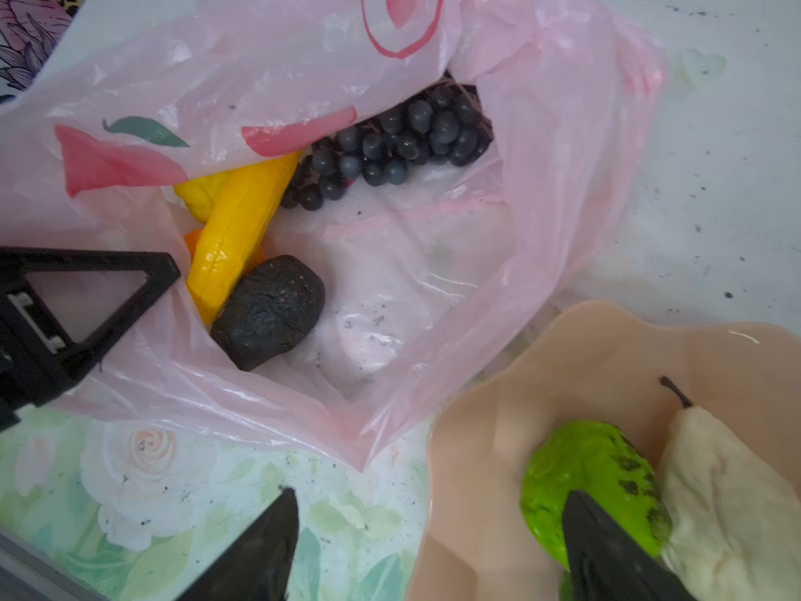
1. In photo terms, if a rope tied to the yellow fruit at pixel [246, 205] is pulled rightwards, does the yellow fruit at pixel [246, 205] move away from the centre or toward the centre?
toward the centre
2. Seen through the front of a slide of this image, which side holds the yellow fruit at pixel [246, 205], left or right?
left
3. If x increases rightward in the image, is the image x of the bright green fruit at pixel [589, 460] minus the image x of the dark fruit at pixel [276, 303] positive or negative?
positive
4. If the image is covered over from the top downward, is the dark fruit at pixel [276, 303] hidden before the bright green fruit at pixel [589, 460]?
yes
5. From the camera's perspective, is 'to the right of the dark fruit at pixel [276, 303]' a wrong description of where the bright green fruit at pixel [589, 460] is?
no
